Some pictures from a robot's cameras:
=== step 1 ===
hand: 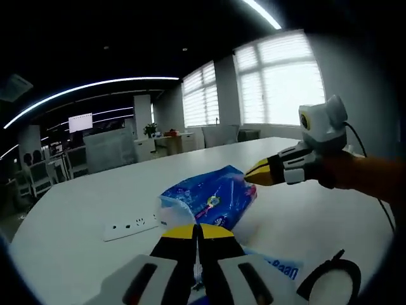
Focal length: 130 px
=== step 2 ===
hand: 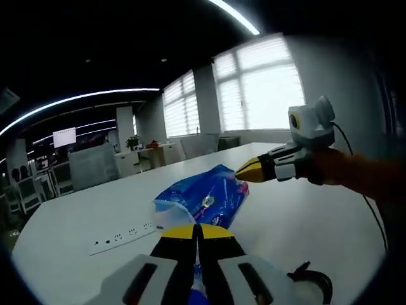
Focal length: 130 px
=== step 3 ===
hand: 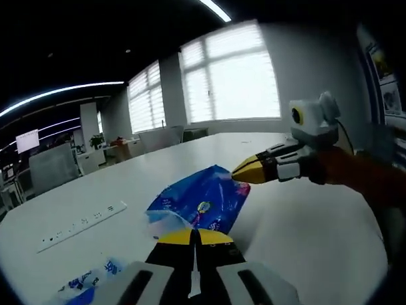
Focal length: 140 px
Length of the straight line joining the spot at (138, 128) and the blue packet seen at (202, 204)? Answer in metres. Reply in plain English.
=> Roughly 4.38 m.
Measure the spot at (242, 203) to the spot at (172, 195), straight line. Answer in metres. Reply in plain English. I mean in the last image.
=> Straight line: 0.09 m.
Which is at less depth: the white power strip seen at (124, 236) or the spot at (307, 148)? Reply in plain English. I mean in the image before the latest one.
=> It's the spot at (307, 148).
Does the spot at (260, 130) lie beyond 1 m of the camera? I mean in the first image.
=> yes
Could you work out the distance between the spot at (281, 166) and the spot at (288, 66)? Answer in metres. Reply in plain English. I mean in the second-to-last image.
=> Looks like 2.35 m.
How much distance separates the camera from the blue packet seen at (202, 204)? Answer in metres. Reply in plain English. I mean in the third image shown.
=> 0.16 m, roughly.
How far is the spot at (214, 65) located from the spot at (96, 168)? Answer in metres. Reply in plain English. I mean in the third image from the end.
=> That's roughly 3.35 m.
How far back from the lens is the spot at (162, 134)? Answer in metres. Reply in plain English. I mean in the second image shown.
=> Roughly 4.74 m.
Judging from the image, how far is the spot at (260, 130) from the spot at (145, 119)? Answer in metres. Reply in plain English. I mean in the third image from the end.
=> About 4.79 m apart.
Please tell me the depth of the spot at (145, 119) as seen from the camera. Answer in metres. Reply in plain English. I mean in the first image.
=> Depth: 5.28 m.
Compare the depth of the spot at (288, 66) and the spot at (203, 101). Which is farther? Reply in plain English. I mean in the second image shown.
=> The farther one is the spot at (203, 101).
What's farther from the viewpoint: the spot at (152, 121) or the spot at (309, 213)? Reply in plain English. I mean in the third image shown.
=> The spot at (152, 121).
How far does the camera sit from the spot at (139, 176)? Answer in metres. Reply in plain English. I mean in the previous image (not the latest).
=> 0.74 m.
